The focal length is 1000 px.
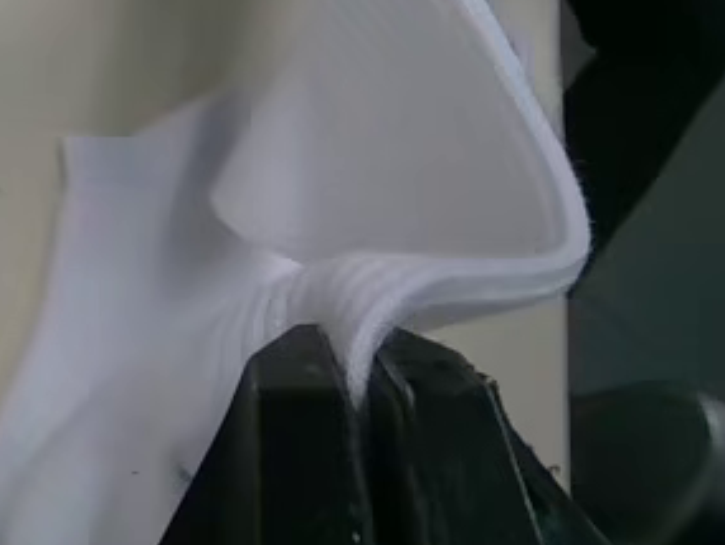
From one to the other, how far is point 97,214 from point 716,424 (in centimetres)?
28.5

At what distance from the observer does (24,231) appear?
0.247 m

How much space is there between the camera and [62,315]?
0.767 feet

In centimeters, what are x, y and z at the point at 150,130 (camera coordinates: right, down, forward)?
(-6.0, -4.1, 28.3)

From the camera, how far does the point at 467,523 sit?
6.6 centimetres

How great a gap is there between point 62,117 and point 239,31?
0.249 ft

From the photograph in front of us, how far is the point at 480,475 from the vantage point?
0.070 meters

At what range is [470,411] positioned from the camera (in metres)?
0.075

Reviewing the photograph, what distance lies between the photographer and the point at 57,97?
28.2cm

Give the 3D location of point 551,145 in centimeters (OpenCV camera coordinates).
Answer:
(1.9, -1.3, 10.3)

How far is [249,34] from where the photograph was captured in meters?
0.328

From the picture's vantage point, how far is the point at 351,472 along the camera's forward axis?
2.68 inches

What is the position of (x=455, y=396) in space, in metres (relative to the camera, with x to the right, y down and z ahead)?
(0.007, 0.009, 0.076)

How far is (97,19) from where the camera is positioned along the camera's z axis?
1.021 feet
